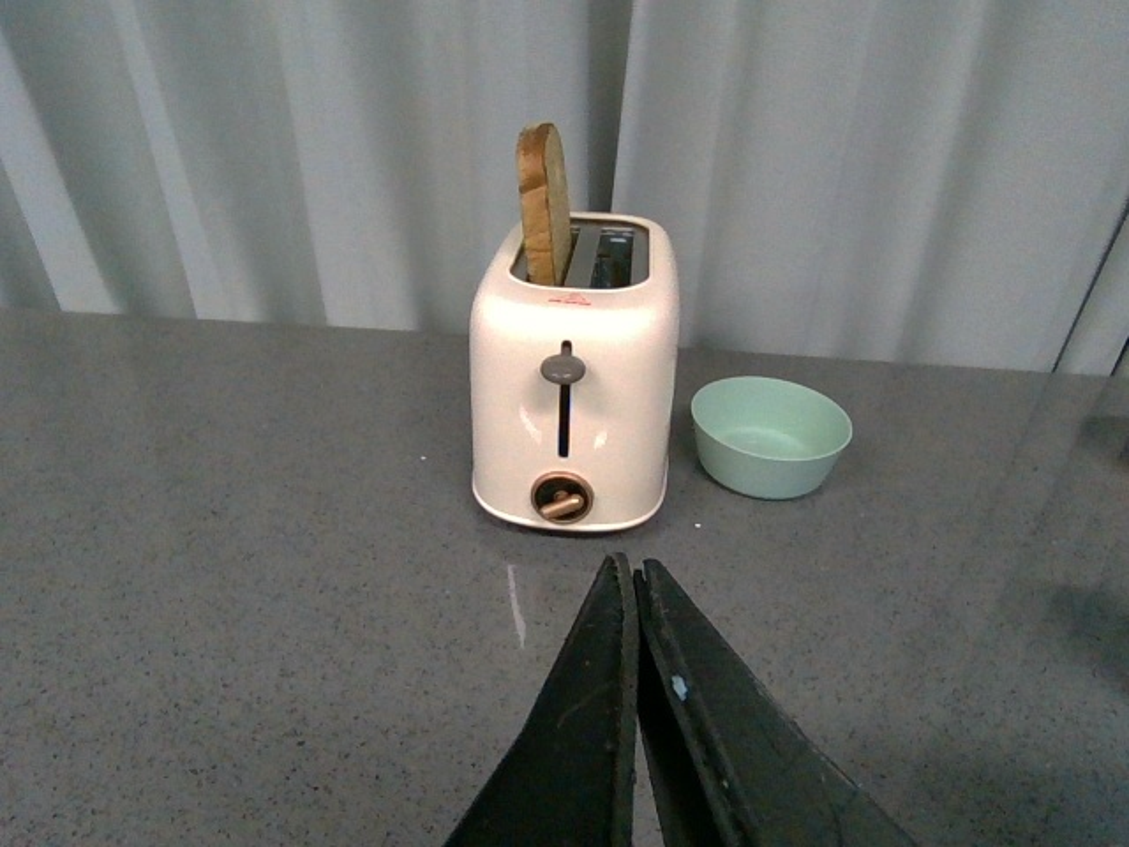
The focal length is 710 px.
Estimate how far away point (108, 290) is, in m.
0.77
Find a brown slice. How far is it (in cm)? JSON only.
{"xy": [545, 203], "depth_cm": 43.3}
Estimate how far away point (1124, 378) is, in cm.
71.0
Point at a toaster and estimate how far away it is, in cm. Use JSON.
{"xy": [572, 399], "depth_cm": 40.4}
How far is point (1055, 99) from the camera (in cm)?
58.5
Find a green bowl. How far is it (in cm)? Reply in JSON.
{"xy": [771, 438], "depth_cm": 58.6}
